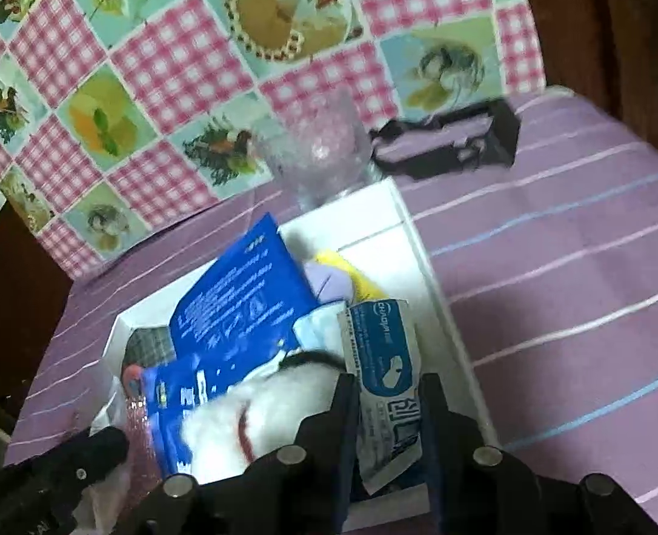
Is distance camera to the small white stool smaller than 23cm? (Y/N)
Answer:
small white stool not found
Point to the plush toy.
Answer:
(x=244, y=420)
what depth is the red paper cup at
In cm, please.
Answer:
no red paper cup in view
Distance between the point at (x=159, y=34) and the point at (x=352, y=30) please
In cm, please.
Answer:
19.3
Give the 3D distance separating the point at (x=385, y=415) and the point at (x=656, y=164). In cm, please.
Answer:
26.4
